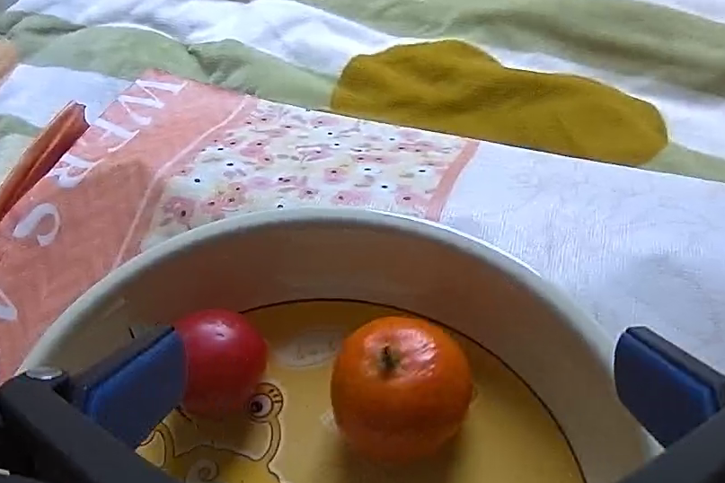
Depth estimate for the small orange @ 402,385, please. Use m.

0.164 metres.

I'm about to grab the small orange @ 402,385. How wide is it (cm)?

3.8 centimetres.

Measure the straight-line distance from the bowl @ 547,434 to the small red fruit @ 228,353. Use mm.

93 millimetres.

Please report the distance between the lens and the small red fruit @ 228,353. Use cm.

18.2 centimetres.

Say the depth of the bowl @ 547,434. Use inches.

6.9 inches.

